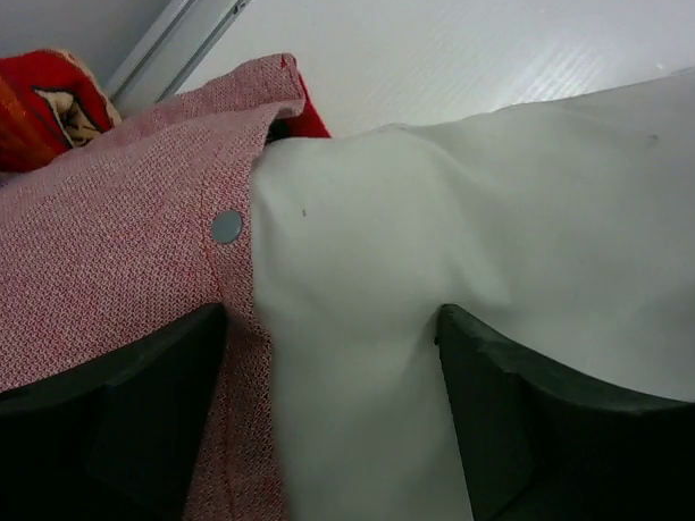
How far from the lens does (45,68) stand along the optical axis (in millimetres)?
255

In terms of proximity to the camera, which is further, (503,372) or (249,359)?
(249,359)

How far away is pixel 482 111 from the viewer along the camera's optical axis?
295 millimetres

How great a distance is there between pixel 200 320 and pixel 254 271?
0.022 meters

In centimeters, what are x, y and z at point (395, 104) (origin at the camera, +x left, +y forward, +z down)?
(-3.3, 30.1, -10.5)

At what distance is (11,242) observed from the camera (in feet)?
0.483

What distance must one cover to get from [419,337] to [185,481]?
0.264ft

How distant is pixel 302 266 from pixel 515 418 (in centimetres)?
8.1

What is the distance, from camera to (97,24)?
0.300 metres

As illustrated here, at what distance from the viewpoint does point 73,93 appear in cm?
26.4

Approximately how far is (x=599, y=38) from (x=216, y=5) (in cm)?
26.0

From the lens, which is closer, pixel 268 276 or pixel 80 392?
pixel 80 392

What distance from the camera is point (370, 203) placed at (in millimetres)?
152

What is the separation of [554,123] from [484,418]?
0.134 metres

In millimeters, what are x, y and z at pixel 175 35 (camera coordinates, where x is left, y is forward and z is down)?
(122, 314, -160)

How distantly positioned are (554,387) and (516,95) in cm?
26.6

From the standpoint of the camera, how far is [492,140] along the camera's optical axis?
175 mm

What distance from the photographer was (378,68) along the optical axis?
0.302 metres

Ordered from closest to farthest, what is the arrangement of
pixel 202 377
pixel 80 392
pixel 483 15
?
pixel 80 392 < pixel 202 377 < pixel 483 15

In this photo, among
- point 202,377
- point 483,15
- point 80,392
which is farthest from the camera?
point 483,15

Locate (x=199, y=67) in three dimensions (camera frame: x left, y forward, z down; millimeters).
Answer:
(105, 313, -137)

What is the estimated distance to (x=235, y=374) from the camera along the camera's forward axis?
139 millimetres

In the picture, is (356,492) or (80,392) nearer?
(80,392)
